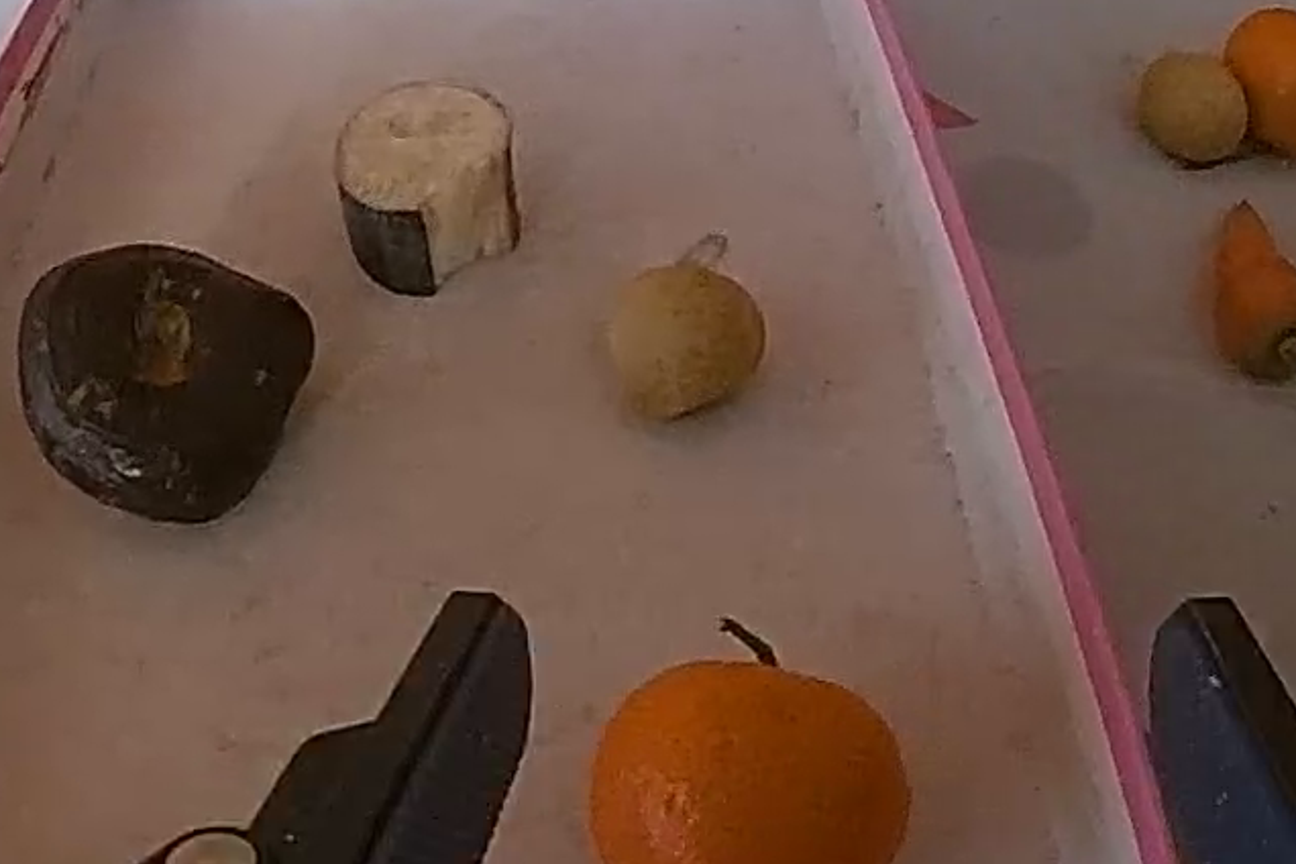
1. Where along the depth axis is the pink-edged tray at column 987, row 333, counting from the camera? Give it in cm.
19.8
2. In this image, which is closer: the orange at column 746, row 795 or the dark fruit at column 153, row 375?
orange
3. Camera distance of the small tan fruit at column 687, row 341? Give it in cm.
20.0
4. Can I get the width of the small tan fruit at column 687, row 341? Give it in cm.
2.6
